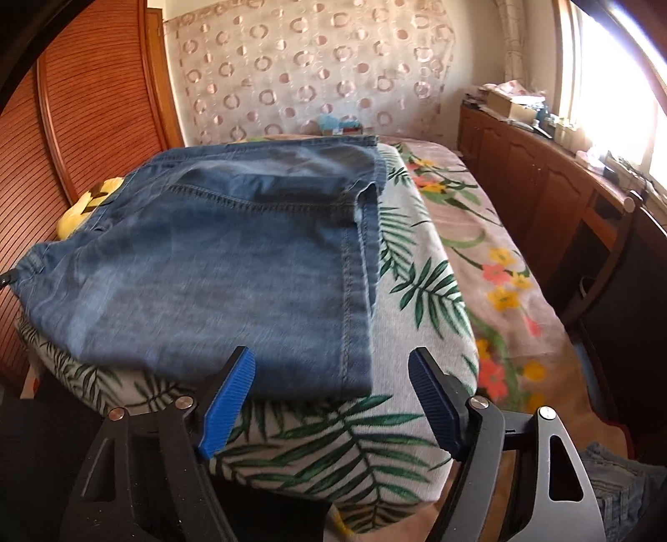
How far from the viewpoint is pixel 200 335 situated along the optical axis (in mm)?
138

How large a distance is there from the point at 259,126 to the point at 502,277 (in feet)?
6.832

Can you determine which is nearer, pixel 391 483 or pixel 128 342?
pixel 391 483

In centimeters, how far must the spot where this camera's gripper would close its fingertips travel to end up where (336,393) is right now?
1.7

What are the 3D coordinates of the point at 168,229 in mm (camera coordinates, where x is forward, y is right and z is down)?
(207, -151, -57)

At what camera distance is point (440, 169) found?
36.96 inches

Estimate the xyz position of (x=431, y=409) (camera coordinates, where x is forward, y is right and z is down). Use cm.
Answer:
(8.5, 3.8, 4.5)

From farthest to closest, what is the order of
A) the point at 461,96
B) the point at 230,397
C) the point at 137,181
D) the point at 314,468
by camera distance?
1. the point at 461,96
2. the point at 137,181
3. the point at 314,468
4. the point at 230,397

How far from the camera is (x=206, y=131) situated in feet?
5.948

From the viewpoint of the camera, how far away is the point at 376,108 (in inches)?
64.34

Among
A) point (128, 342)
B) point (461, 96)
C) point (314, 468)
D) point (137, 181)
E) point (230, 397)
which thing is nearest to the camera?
point (230, 397)

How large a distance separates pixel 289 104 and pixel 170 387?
2.160m

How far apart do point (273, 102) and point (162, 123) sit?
985mm

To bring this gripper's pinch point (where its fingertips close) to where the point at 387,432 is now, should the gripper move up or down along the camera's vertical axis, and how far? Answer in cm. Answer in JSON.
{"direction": "down", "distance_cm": 3.3}

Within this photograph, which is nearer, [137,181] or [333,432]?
[333,432]

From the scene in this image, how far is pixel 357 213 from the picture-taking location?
199 millimetres

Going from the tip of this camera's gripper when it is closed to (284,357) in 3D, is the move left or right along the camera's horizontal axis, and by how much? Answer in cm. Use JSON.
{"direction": "left", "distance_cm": 2.3}

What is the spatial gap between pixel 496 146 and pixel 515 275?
1.224 metres

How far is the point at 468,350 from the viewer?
13.9cm

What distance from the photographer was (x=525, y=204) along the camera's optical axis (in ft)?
3.400

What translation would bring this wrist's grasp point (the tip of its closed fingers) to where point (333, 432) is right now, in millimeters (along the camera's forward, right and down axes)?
(-15, 1, 33)

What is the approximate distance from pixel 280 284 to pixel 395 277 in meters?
0.080

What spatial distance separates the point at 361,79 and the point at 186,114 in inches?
59.99

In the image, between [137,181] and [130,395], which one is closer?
[130,395]

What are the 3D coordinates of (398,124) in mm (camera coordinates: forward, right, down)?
(1693, 547, -1288)

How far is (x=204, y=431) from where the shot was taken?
62 mm

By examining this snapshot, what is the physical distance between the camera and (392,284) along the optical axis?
176 millimetres
